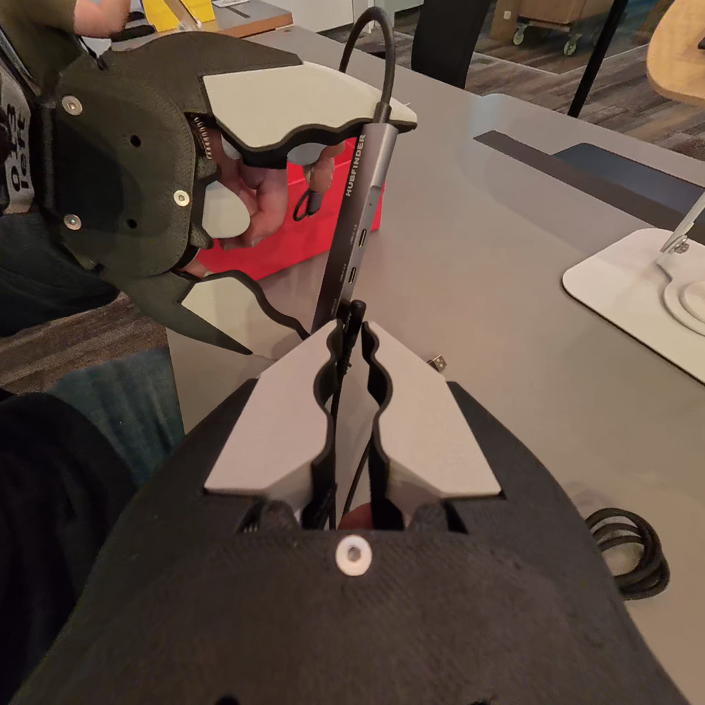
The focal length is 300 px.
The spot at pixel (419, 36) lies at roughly 1067 mm from the camera.
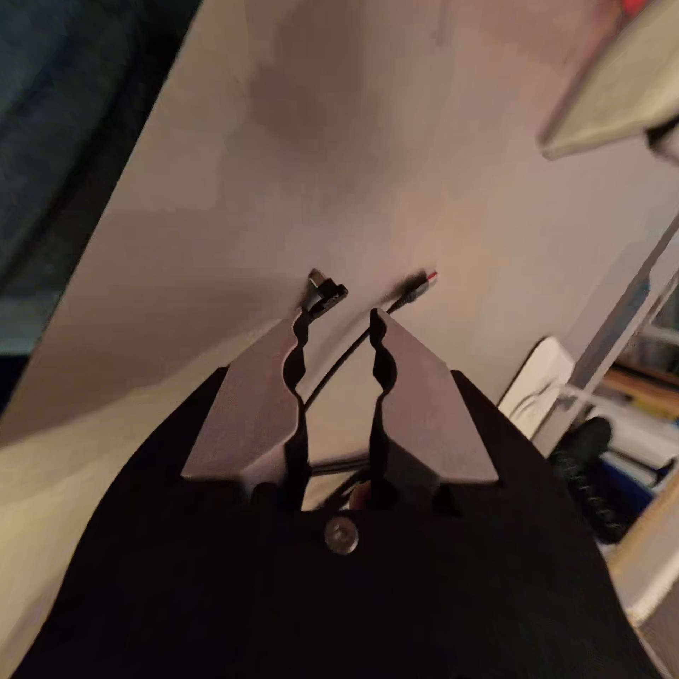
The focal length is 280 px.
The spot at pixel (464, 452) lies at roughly 68 mm from the camera.
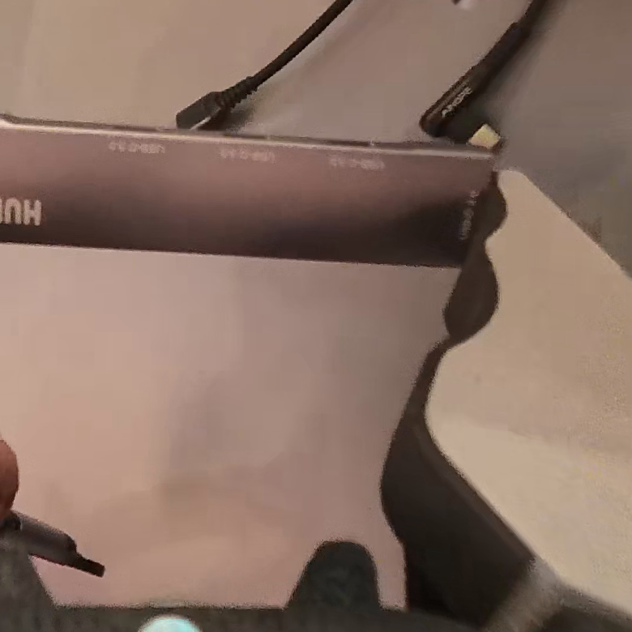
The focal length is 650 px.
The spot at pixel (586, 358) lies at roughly 90 mm from the camera.
